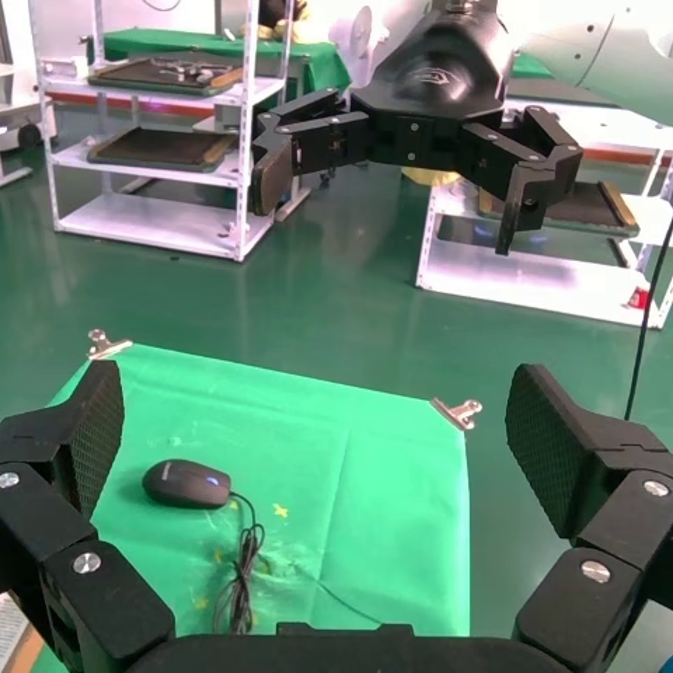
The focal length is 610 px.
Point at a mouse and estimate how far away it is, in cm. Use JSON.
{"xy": [182, 484], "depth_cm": 78.6}
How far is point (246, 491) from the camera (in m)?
0.82
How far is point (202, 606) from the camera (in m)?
0.67
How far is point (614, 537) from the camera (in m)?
0.09
